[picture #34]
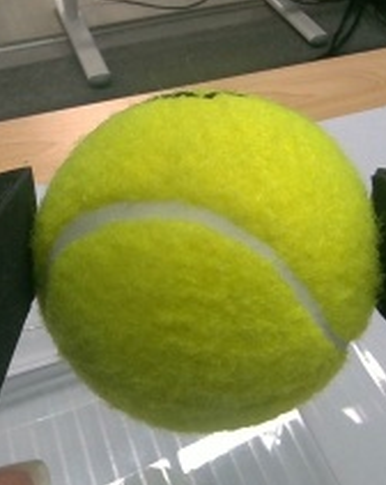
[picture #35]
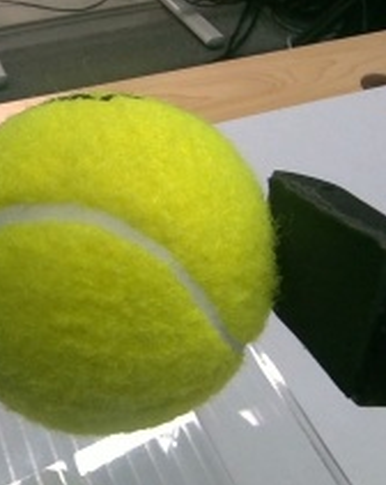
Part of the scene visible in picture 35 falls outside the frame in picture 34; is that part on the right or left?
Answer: right
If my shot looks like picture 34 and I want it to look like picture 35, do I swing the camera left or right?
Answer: right
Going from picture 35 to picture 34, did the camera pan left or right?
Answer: left
